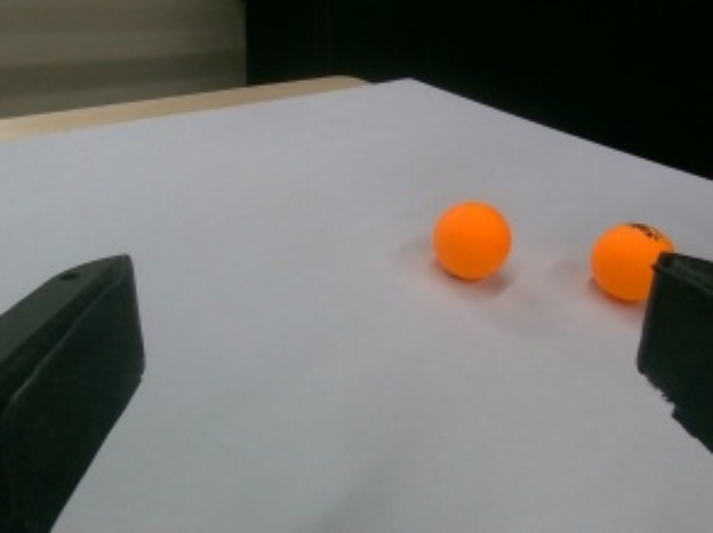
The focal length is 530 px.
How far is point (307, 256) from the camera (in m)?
0.280
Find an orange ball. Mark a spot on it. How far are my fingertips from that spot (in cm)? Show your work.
Where the fingertips would meet: pixel (381, 276), depth ≈ 11.4 cm
Orange ball: pixel (473, 232), depth ≈ 26.1 cm
Ahead = object depth - fingertip depth = 26.1 - 11.4 = 14.7 cm
Right of the fingertips ≈ 5.8 cm
Down from the fingertips ≈ -1.2 cm
Distance = sqrt(ahead^2 + right^2 + down^2) = sqrt(14.7^2 + 5.8^2 + (-1.2)^2) = 15.8 cm
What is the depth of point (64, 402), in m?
0.066
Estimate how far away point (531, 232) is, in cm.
33.4
